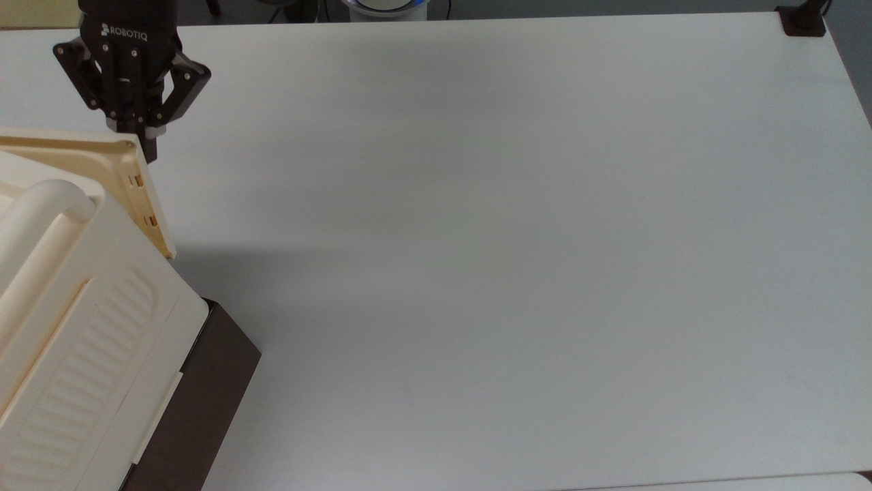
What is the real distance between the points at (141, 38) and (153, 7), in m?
0.03
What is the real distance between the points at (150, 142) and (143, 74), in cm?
6.3
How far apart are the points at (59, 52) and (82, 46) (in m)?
0.02
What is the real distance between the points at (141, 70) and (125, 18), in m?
0.04
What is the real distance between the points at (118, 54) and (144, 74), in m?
0.03
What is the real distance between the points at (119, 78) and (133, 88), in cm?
1.9
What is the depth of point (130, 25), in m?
0.50
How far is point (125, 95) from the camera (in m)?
0.54
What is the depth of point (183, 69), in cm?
51.2
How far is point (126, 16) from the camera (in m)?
0.47
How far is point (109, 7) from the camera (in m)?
0.47
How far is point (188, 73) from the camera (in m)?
0.50
